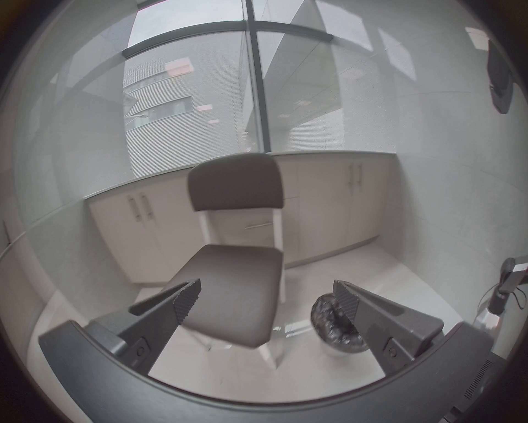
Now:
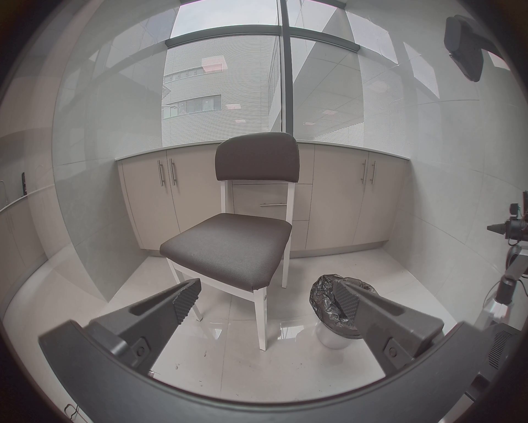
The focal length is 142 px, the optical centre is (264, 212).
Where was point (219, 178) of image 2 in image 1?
[196, 210]
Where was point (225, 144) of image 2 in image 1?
[197, 170]
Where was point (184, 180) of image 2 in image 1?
[161, 212]
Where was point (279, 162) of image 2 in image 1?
[261, 188]
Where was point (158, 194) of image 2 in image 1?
[137, 230]
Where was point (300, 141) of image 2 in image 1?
[281, 154]
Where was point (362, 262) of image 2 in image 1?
[356, 261]
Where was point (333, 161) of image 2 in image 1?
[318, 169]
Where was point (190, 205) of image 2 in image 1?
[172, 237]
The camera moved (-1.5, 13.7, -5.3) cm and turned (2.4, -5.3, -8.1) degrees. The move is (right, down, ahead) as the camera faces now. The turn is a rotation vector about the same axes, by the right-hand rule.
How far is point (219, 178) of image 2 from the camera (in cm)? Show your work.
In image 1: (196, 210)
Lens distortion: small
Corrected for the turn = (196, 210) rotated by (-2.4, 5.3, 8.1) degrees = (212, 208)
Disparity in y = 208 - 178 = 30 px
Pixels from centre = 208 - 212 = -4 px
Depth = (focal length * move down - pixels from centre * move ahead) / disparity = (142 * 13.7 - (-4) * (-5.3)) / 30 = (1945.4 - 21.2) / 30 = 1924.2 / 30 = 64.1 cm
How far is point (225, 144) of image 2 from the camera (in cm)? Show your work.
In image 1: (197, 170)
Lens distortion: too large to triangulate
Depth: about 59.6 cm
